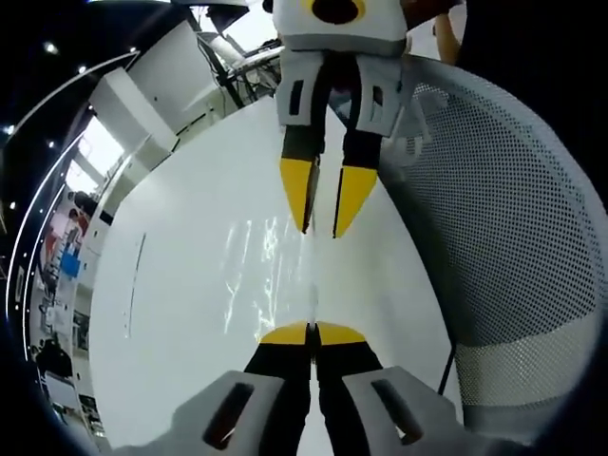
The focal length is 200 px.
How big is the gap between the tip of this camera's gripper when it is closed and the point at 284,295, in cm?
10.8

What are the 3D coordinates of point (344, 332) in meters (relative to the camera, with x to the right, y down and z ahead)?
(0.018, 0.053, 0.091)

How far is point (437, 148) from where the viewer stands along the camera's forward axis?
0.168 m

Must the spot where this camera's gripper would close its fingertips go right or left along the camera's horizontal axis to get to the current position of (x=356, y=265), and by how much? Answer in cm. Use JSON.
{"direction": "right", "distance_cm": 5.5}

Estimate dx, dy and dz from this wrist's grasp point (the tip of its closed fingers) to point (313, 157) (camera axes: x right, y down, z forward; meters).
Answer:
(0.005, -0.098, 0.003)

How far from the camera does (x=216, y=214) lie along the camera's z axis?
0.348 metres

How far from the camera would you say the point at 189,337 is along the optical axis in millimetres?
233

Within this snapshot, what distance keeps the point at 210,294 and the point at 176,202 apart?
0.319m

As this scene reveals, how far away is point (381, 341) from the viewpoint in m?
0.166

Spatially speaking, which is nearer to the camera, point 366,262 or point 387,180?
point 366,262

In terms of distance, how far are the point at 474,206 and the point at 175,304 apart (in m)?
0.437

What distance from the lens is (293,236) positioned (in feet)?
0.868

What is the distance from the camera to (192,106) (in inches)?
62.09

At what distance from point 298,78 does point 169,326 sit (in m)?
0.387

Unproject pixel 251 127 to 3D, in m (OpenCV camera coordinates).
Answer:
(-0.164, -0.285, 0.502)

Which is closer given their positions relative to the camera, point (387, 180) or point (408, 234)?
point (408, 234)

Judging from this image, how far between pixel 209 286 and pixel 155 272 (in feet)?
0.654

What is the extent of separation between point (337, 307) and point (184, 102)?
490.4 cm

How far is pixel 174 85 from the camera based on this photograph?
266.4 cm

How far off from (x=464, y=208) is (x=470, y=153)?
0.055 meters

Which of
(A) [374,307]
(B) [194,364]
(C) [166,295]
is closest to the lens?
(A) [374,307]

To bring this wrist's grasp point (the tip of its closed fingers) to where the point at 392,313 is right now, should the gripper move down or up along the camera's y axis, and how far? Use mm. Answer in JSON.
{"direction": "down", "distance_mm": 34}

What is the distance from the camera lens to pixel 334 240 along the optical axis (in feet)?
0.791

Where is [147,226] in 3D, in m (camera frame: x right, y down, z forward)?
(-0.484, -0.006, 0.459)

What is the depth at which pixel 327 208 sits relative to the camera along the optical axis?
269 mm

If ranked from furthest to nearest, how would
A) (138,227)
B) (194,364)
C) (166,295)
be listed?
1. (138,227)
2. (166,295)
3. (194,364)

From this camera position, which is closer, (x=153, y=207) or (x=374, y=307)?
(x=374, y=307)
